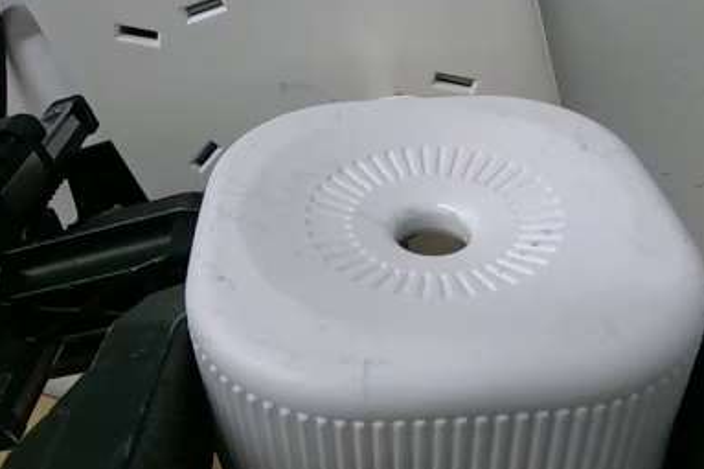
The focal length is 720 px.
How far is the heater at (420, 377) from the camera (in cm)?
7.2
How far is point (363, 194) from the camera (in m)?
0.090
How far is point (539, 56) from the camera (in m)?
0.137
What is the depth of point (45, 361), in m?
0.145
